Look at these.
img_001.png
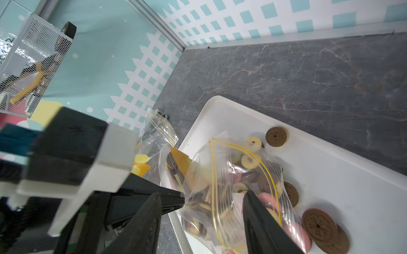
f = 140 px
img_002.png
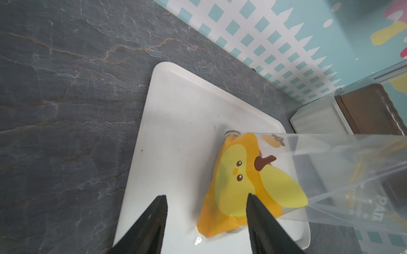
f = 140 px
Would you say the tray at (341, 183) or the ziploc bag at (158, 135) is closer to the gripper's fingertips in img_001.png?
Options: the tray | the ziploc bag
the tray
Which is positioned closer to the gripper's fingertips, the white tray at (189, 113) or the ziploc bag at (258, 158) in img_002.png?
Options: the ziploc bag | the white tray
the ziploc bag
